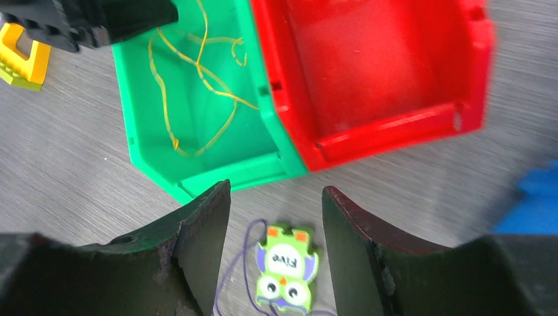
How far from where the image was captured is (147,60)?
0.814ft

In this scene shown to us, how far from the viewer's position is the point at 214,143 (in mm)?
281

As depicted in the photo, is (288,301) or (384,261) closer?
(384,261)

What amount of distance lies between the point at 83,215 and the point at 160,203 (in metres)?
0.119

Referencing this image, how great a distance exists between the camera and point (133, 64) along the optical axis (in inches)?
9.10

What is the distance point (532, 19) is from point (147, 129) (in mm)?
299

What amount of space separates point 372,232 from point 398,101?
171mm

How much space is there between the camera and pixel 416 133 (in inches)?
7.11

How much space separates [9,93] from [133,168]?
0.814 ft

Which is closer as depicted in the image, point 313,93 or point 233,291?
point 313,93

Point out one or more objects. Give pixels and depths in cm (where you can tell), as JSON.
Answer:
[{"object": "purple cable", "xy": [245, 263]}, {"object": "yellow toy", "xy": [20, 62], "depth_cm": 36.2}, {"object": "owl tile", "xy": [284, 266], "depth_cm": 23.6}]

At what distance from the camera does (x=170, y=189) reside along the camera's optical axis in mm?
240

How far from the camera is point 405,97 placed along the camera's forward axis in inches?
8.86

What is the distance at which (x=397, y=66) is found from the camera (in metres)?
0.228

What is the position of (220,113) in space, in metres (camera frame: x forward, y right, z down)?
(0.279, -0.059, -0.045)

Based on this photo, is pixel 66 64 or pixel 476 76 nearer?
pixel 476 76

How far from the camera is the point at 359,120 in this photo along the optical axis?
0.237m

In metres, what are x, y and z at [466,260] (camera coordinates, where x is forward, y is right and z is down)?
(0.040, 0.026, 0.014)
